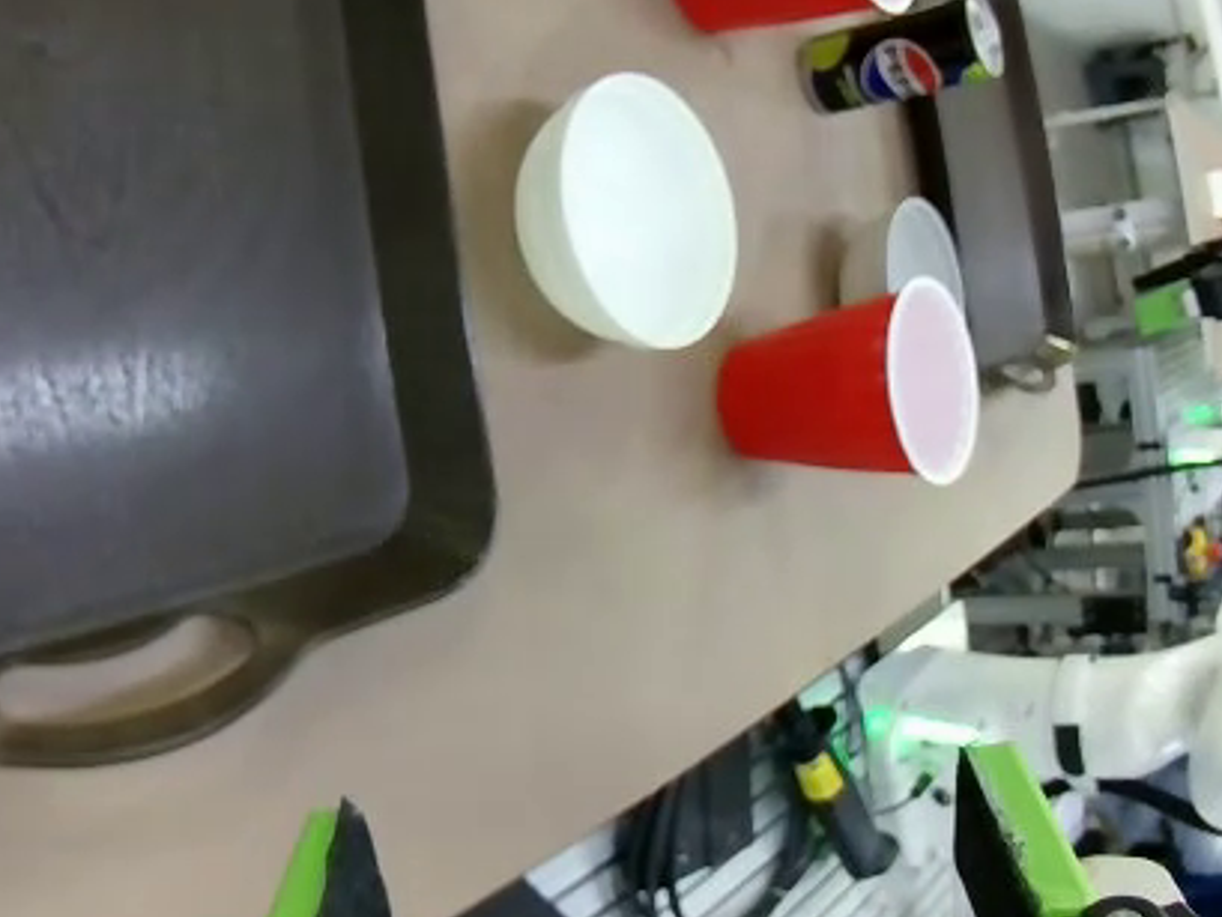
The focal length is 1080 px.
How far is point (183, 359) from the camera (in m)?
0.323
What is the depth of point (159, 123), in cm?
32.0
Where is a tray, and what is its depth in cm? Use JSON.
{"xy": [67, 342], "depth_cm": 29.2}
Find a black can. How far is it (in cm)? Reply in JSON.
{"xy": [903, 58], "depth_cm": 56.8}
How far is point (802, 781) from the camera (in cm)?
80.2
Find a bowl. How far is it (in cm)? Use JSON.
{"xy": [625, 201], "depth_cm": 43.7}
